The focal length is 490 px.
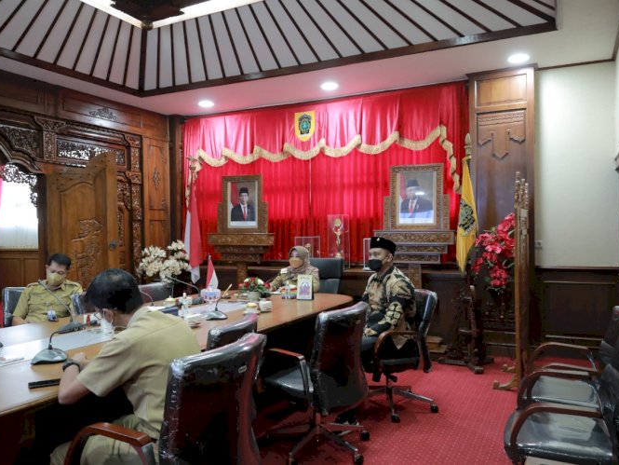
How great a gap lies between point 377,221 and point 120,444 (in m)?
4.58

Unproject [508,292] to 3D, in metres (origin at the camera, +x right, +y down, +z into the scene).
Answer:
(1.98, 0.59, 4.97)

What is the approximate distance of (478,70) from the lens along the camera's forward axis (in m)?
5.26

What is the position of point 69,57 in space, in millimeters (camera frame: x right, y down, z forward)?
(-2361, -1720, 4792)

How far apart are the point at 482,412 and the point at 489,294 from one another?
182cm

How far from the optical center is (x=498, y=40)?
173 inches

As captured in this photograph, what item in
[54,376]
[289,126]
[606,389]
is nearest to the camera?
[54,376]

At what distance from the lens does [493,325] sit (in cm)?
525

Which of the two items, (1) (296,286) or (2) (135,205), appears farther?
(2) (135,205)

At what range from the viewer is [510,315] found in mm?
5130

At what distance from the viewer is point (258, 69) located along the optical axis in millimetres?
5267

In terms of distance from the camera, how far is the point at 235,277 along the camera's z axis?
6.56m

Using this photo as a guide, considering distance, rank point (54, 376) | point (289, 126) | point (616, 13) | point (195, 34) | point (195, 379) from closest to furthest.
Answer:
point (195, 379), point (54, 376), point (616, 13), point (195, 34), point (289, 126)

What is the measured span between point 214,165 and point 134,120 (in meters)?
1.19

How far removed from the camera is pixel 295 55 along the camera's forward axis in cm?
494

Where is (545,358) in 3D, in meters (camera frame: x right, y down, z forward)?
(2.43, 1.29, 5.16)

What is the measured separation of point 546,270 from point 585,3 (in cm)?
261

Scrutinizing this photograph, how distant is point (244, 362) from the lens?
1.71 meters

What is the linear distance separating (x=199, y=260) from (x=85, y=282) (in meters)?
1.70

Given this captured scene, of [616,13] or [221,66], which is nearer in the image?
[616,13]

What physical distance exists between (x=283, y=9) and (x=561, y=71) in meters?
2.96

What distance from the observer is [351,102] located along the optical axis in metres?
6.10

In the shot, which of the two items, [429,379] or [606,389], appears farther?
[429,379]
